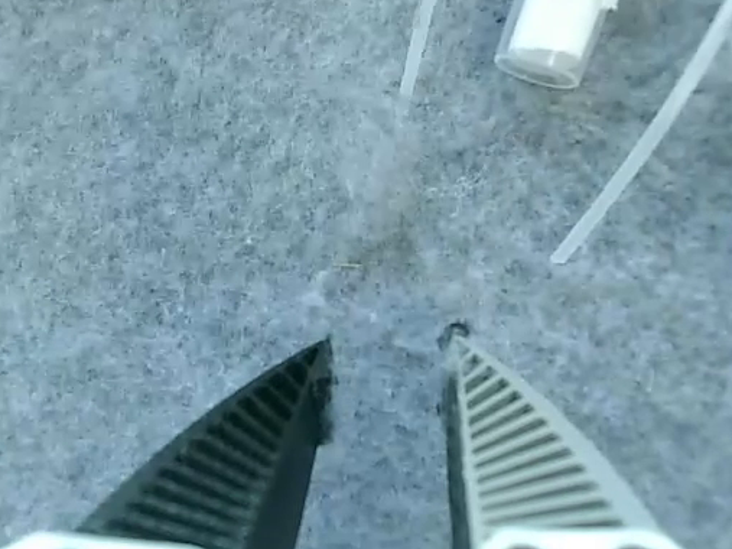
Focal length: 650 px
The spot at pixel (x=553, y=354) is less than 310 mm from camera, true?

yes

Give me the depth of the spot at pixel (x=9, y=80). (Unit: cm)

Depth: 19.0 cm.

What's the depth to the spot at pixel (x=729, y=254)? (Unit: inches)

4.8 in or so.

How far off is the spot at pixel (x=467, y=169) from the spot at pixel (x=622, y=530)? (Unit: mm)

Roughly 80 mm in a straight line.

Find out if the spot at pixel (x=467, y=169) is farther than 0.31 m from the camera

no

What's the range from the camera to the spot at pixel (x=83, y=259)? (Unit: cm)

I'd estimate 17.6 cm.

